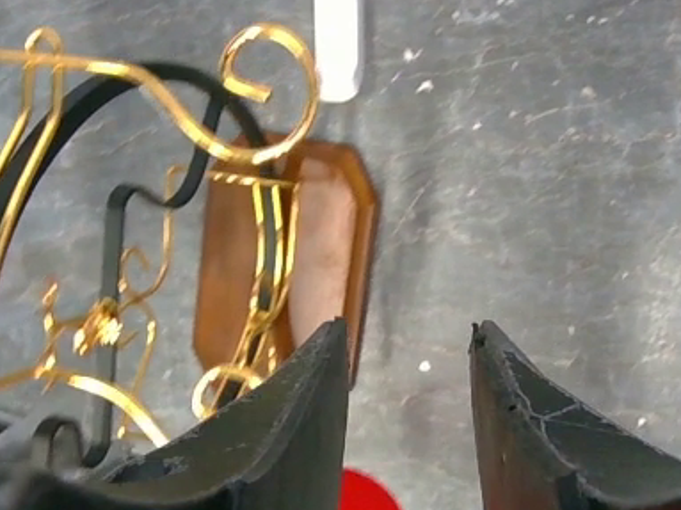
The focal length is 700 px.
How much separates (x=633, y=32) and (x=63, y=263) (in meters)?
0.492

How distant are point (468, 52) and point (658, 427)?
0.946 ft

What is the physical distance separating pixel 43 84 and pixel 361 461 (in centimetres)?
40.5

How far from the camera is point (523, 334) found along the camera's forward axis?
1.574ft

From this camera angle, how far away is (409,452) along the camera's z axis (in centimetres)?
52.5

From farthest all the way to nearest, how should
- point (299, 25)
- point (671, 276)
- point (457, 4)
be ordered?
point (299, 25)
point (457, 4)
point (671, 276)

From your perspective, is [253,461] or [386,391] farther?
[386,391]

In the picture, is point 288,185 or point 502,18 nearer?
point 502,18

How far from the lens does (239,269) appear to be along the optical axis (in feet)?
1.772

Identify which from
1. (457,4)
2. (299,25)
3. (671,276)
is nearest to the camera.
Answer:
(671,276)

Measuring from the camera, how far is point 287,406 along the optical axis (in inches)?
3.87

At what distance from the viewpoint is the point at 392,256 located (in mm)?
509

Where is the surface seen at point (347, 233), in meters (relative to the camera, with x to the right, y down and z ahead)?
(0.006, -0.015, 0.503)

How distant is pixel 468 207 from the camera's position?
483 mm

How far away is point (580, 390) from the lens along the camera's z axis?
1.539 ft

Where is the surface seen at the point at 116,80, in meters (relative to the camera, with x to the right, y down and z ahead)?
(-0.099, -0.077, 0.321)

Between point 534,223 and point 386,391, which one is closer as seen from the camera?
point 534,223

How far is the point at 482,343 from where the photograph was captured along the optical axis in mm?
127

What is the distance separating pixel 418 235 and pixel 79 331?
0.244m

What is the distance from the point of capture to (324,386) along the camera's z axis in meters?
0.109

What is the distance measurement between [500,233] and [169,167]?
0.269 metres

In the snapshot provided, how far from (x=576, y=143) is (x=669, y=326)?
13.7 cm

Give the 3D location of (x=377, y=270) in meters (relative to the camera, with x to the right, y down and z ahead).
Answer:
(0.029, 0.012, 0.515)
